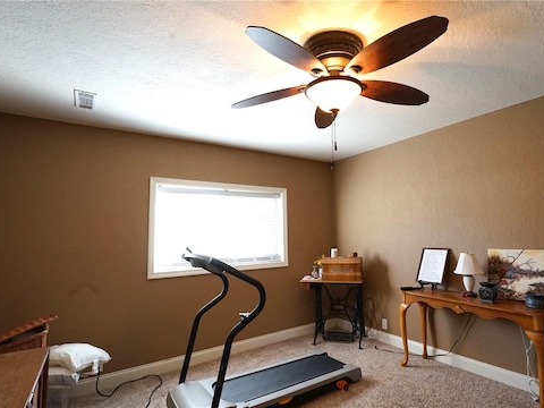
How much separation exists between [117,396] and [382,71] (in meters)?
3.37

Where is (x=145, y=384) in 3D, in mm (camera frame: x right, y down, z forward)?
(-1136, 1655, 2961)

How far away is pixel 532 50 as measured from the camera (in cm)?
174

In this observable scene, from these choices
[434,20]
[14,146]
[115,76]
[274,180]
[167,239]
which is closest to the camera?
[434,20]

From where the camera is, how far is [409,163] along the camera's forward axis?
3452 millimetres

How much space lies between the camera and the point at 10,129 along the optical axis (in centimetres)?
288

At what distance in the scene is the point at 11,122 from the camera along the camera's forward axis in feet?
9.49

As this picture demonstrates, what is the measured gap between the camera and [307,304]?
4192mm

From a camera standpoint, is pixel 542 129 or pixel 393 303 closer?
pixel 542 129

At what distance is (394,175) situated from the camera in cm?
362

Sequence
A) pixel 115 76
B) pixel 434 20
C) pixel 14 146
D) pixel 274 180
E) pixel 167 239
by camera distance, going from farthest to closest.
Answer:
pixel 274 180, pixel 167 239, pixel 14 146, pixel 115 76, pixel 434 20

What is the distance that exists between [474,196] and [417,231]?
0.72m

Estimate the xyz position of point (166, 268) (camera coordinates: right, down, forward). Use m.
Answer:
(-1.12, 0.69, 3.45)

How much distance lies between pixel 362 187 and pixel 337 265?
3.66 ft

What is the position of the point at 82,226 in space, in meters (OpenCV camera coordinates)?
(-1.73, 0.20, 3.06)

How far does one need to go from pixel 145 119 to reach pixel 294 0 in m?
1.99

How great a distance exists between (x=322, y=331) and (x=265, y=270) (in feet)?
3.56

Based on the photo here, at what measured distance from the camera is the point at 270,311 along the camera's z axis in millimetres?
3913

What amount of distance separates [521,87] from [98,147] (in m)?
3.76

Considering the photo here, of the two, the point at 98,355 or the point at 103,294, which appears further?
the point at 103,294

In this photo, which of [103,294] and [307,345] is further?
[307,345]

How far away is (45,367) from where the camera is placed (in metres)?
2.01

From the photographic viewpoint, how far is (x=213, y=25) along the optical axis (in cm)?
165
